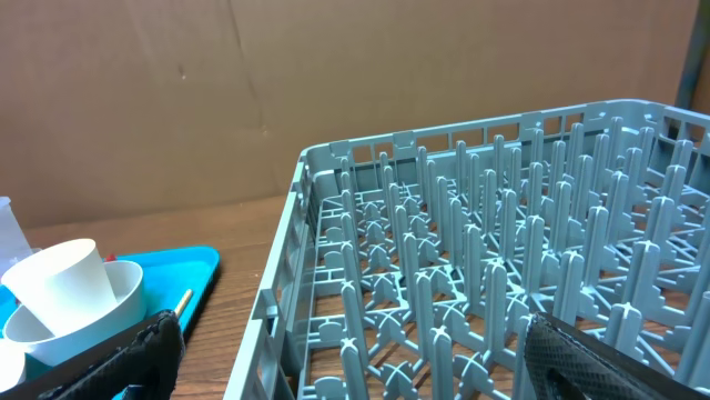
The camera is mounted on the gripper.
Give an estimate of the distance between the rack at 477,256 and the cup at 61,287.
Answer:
38.1 centimetres or so.
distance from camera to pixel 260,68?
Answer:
Roughly 55.5 centimetres.
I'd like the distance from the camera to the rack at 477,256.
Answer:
Maybe 31.3 centimetres.
